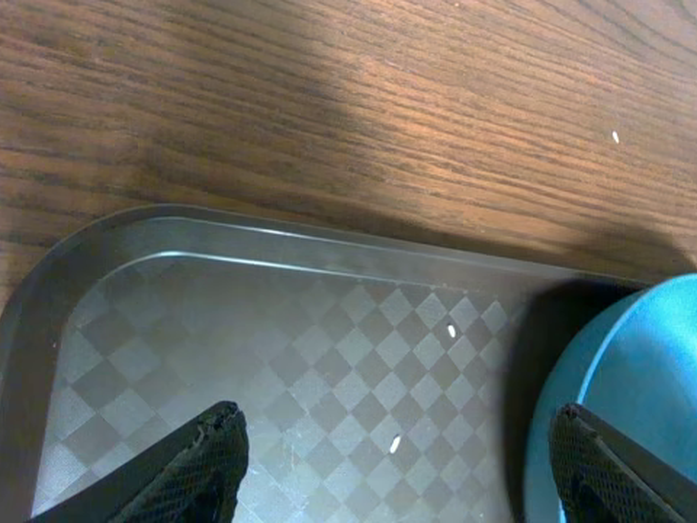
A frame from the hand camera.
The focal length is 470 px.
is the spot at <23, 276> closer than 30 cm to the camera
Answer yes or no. Yes
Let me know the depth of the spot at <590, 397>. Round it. Depth: 0.23 m.
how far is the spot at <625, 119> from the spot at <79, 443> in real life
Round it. Roughly 0.32 m.
